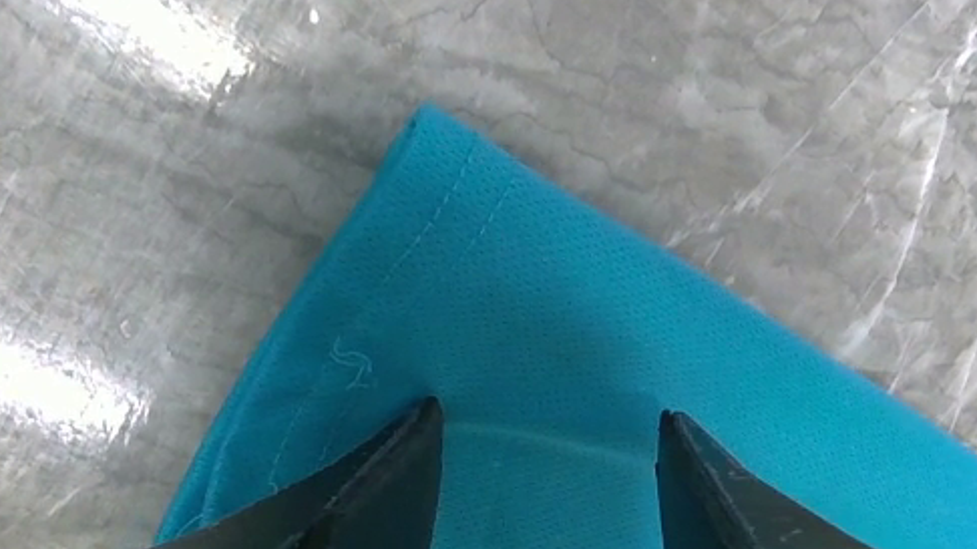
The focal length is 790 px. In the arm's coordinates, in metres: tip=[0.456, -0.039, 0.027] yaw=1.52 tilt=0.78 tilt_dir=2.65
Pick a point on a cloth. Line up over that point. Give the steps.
Cloth: pixel (471, 286)
Where the gripper would land: (531, 411)
Gap right in the image ≈ -0.012 m
Gap up in the image ≈ 0.025 m
Image right, in the arm's axes = (cos(yaw), sin(yaw)) = (cos(1.52), sin(1.52)) = (0.051, 0.999)
Image up, in the arm's axes = (-sin(yaw), cos(yaw)) = (-0.999, 0.051)
Move = gap right × image right + gap up × image up = -0.012 × (0.051, 0.999) + 0.025 × (-0.999, 0.051) = (-0.026, -0.011) m
Goal = tip + move = (0.456, -0.039) + (-0.026, -0.011) = (0.430, -0.050) m
Length of the move = √((-0.026)² + (-0.011)²) = 0.028 m
Lined up to begin with (within 0.02 m)? 0.028 ≥ 0.02, so no
